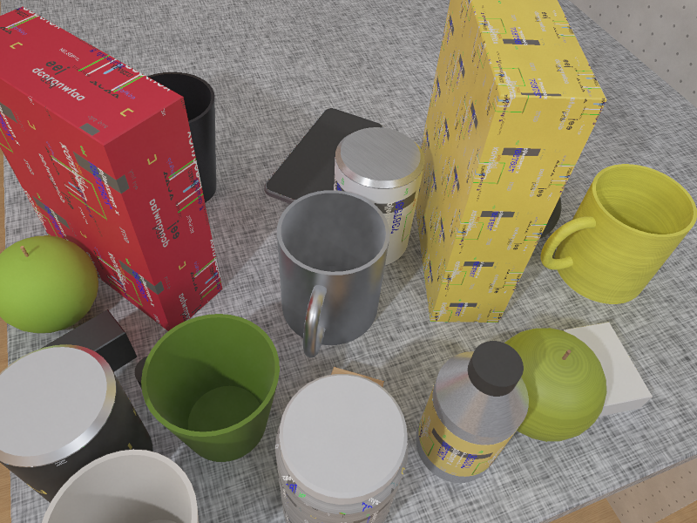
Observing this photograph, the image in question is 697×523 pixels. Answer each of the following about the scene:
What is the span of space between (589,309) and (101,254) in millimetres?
423

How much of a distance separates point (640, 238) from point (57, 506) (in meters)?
0.44

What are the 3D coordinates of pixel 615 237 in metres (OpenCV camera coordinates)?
(0.218, -0.020, 0.463)

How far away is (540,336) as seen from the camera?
1.350ft

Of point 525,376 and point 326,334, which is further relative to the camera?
point 326,334

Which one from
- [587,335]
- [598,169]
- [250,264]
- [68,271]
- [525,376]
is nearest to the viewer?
[525,376]

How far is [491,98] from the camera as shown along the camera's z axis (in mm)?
330

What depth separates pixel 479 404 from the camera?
0.34 m

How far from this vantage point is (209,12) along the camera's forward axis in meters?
0.80

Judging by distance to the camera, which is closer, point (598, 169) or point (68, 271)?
point (68, 271)

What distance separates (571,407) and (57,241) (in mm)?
401

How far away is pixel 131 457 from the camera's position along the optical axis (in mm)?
322

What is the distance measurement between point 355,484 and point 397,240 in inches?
10.29

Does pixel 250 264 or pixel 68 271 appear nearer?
pixel 68 271

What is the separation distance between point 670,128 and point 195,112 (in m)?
0.56

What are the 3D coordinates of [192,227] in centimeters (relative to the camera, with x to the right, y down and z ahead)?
(-11.6, -2.5, 42.4)

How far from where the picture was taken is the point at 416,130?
0.66 m

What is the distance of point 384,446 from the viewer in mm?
296

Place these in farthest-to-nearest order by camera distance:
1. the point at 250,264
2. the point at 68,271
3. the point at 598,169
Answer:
the point at 598,169 > the point at 250,264 > the point at 68,271

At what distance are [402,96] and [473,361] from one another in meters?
0.45

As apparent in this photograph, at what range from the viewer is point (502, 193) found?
1.231 feet

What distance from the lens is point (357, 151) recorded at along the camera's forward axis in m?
0.47

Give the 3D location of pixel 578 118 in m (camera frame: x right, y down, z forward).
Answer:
(0.132, -0.083, 0.328)
